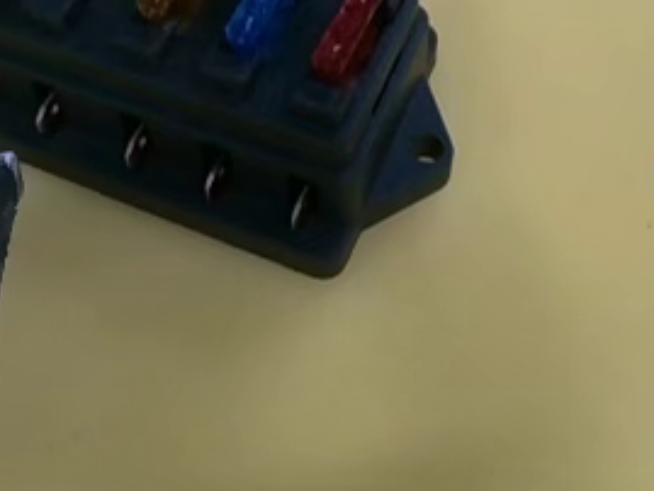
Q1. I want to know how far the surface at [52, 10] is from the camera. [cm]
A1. about 14.8 cm

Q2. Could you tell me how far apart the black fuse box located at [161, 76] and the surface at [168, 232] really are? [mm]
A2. about 32 mm

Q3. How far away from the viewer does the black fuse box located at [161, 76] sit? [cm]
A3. about 14.8 cm

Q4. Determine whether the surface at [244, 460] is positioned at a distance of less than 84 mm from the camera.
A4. nope

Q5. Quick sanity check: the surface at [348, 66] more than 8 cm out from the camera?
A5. yep

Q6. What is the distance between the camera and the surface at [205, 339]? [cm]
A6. about 15.9 cm

